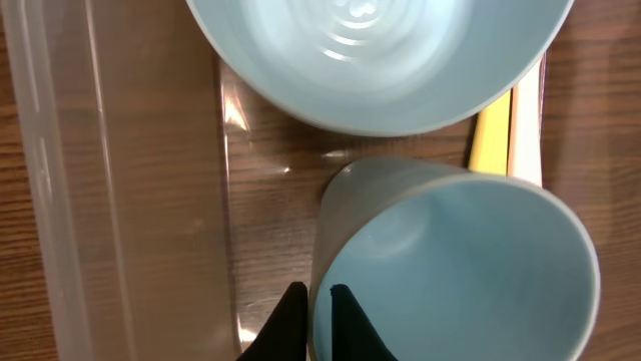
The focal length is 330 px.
In image terms, the vertical direction the yellow strip must move to reach the teal bowl at (x=371, y=50) is up.
direction to move the yellow strip to reach the teal bowl at (x=371, y=50), left or right: left
